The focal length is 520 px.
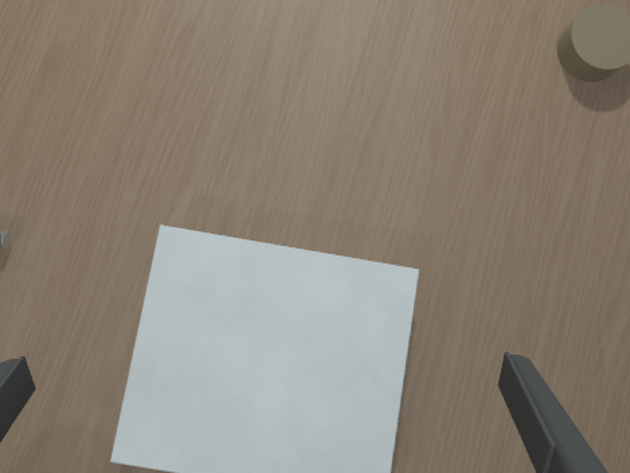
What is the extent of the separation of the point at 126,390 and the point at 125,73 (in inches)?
9.26

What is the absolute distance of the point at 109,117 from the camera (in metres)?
0.394

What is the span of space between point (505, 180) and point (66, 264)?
334 millimetres

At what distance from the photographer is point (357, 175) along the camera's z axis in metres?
0.396

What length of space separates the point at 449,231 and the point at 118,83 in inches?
10.85

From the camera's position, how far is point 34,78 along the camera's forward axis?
39.6 cm

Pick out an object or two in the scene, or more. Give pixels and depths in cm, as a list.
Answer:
- box [267,367]: 34.5 cm

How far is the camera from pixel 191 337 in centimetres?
34.5

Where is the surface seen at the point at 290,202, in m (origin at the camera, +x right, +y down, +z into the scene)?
(-0.018, -0.026, 0.390)

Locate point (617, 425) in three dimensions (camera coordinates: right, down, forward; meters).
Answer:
(0.220, 0.137, 0.377)

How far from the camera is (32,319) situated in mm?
370

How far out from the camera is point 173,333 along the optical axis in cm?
34.5

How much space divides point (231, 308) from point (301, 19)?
23.3 centimetres

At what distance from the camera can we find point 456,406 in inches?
14.73

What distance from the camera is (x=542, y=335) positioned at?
384 mm
